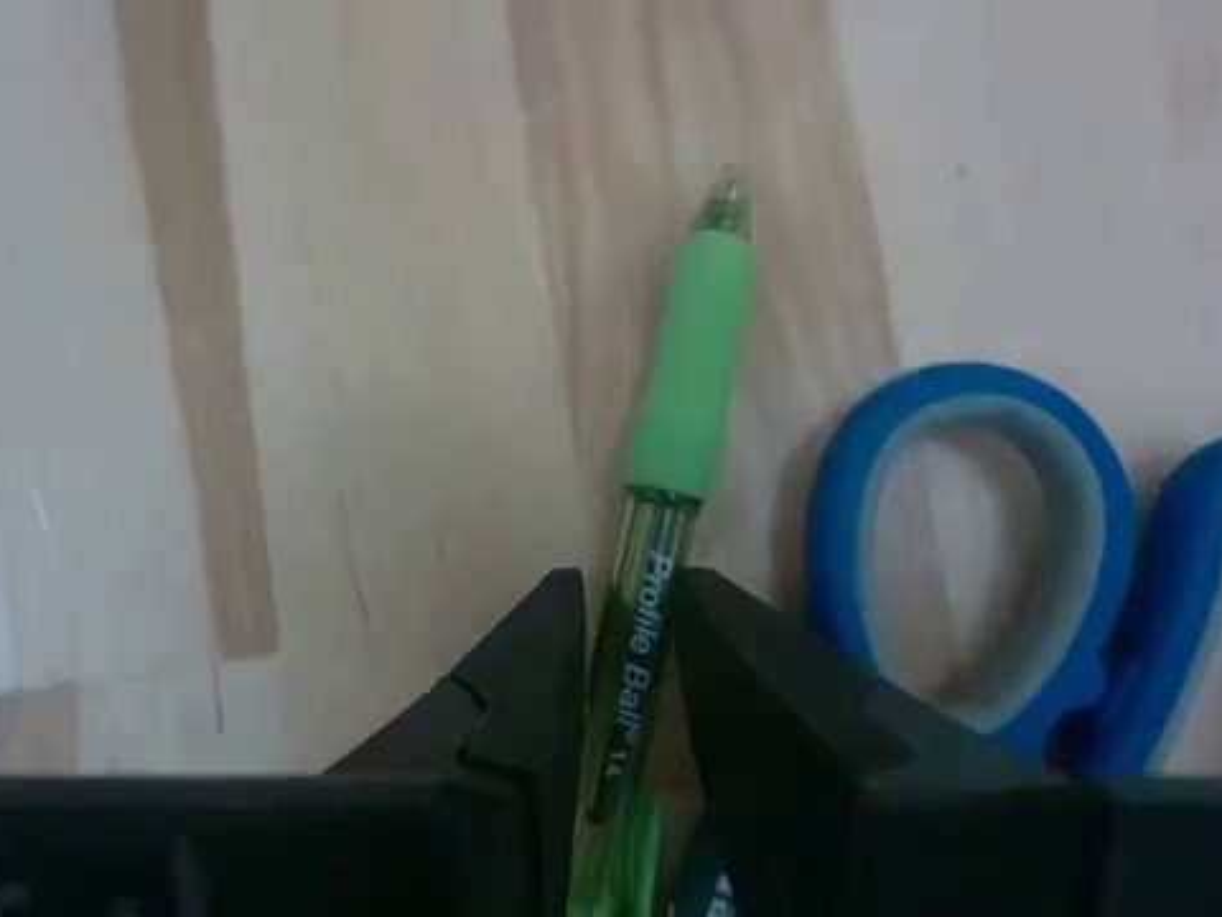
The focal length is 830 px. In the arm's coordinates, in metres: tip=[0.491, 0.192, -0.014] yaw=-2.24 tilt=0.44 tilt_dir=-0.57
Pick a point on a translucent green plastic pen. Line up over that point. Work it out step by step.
Translucent green plastic pen: at (660, 485)
Spot straight below the gripper: (636, 603)
Gap right in the image ≈ 0.003 m
Gap up in the image ≈ 0.015 m
Image right, in the arm's axes = (cos(yaw), sin(yaw)) = (cos(-2.24), sin(-2.24)) = (-0.620, -0.784)
Image up, in the arm's axes = (-sin(yaw), cos(yaw)) = (0.784, -0.620)
Move = gap right · image right + gap up · image up = 0.003 · (-0.620, -0.784) + 0.015 · (0.784, -0.620) = (0.010, -0.012) m
Goal = tip + move = (0.491, 0.192) + (0.010, -0.012) = (0.501, 0.180) m
Distance to move = √(0.010² + (-0.012)²) = 0.016 m
Already lined up (within 0.02 m)? 0.016 < 0.02, so yes
